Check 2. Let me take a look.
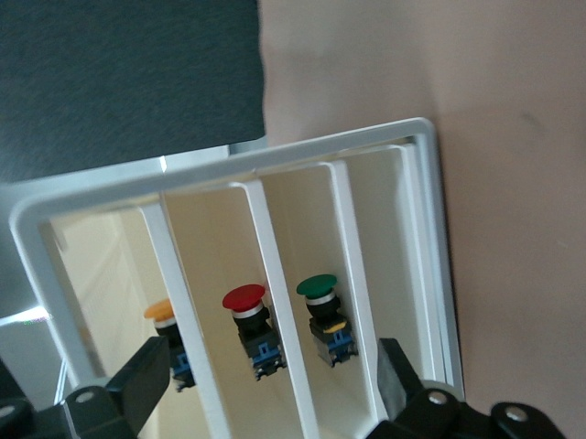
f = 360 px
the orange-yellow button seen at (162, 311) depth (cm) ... 30.3
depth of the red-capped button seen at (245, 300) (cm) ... 30.6
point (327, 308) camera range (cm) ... 32.0
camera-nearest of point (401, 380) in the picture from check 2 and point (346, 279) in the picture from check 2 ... point (401, 380) in the picture from check 2
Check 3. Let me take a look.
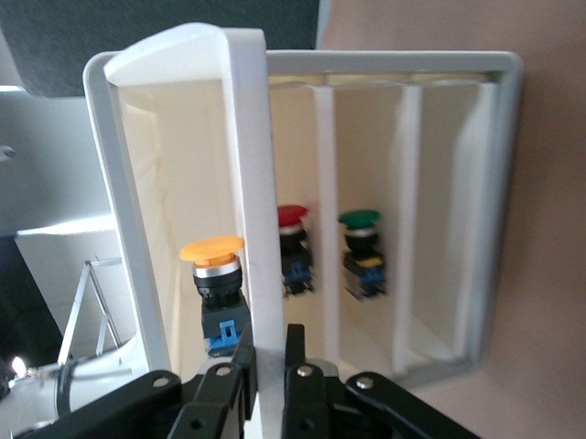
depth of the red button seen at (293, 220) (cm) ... 30.4
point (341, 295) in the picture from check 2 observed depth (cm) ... 32.7
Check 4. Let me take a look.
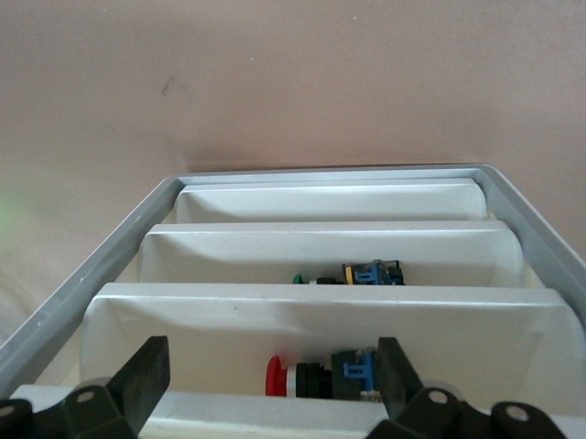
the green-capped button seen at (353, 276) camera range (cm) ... 24.7
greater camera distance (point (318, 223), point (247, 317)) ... point (318, 223)
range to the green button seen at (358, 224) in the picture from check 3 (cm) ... 31.5
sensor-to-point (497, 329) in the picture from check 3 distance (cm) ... 31.3
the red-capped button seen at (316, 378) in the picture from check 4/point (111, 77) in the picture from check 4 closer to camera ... red-capped button seen at (316, 378) in the picture from check 4
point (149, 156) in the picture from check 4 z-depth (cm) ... 33.1
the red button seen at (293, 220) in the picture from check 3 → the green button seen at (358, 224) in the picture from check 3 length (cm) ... 5.9
